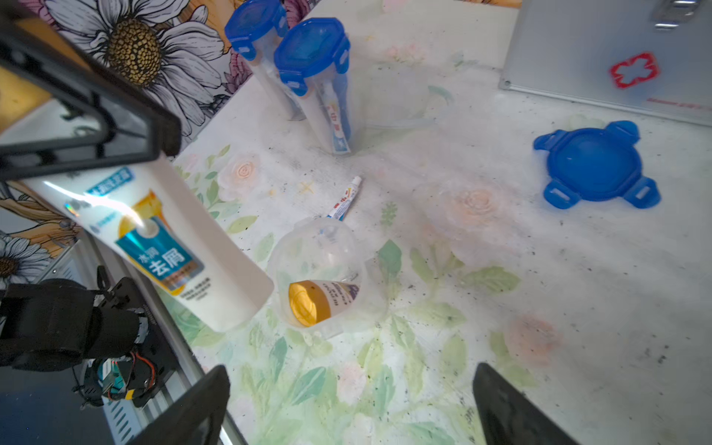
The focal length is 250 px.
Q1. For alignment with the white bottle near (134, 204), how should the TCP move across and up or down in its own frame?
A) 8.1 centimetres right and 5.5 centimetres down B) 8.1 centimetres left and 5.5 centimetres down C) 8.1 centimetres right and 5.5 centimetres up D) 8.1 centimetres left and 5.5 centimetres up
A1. D)

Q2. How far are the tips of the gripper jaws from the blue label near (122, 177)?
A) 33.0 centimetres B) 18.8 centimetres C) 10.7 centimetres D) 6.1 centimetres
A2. C)

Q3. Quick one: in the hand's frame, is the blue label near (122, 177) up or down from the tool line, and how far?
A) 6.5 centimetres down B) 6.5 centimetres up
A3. B)

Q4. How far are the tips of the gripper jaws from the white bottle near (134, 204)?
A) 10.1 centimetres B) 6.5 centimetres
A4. A)

